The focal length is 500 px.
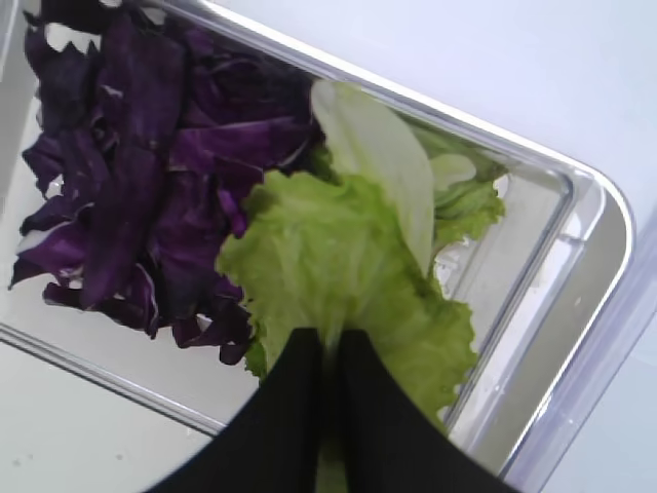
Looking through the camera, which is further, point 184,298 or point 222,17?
point 184,298

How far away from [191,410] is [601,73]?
0.227m

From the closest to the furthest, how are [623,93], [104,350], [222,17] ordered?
[222,17]
[623,93]
[104,350]

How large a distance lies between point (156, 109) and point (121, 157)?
25 mm

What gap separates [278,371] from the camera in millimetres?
94

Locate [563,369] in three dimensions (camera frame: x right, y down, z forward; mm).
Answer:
(99, 59, 215)

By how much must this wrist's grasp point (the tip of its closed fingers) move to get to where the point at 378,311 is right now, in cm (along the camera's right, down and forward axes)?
(1.2, -1.3, 0.2)

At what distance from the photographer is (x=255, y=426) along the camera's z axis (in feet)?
0.252

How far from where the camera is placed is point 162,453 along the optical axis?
70 mm

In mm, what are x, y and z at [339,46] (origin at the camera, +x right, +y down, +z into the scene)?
(3, -72, 197)

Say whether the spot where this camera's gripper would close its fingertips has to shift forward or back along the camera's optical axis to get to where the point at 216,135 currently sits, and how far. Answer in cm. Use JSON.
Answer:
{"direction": "forward", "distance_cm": 5.9}

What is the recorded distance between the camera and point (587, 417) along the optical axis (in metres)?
0.219

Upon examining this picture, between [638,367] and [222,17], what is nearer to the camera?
[222,17]

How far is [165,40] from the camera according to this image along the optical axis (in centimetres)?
16.5

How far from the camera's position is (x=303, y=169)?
0.182 metres

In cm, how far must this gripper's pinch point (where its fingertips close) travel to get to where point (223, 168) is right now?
9.3

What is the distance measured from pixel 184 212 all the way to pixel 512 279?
0.137 meters

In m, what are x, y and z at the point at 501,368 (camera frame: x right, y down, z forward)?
(0.073, 0.059, 0.217)

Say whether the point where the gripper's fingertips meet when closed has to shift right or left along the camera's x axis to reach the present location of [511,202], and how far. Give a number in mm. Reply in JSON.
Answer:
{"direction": "right", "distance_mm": 73}

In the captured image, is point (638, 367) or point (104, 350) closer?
point (638, 367)

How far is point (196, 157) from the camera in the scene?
0.184 meters

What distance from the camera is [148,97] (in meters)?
0.174

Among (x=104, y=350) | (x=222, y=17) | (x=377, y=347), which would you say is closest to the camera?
(x=377, y=347)

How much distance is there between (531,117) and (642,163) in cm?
4.6

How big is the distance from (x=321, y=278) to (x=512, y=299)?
0.122m

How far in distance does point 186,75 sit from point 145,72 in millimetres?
14

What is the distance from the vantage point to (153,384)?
0.239 m
